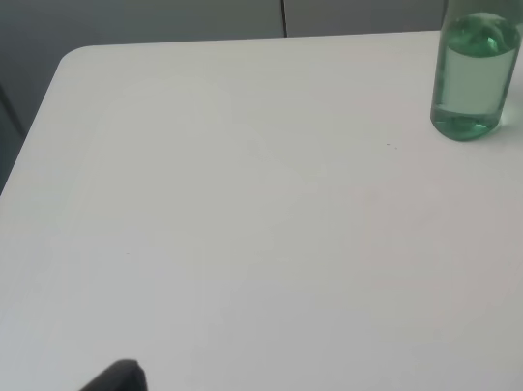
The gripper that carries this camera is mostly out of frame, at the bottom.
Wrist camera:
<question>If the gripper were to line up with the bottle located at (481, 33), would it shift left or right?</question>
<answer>Right.</answer>
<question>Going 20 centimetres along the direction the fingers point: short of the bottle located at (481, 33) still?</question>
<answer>Yes.</answer>
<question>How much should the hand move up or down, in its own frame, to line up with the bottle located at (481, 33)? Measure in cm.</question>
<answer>Up 4.4 centimetres.</answer>
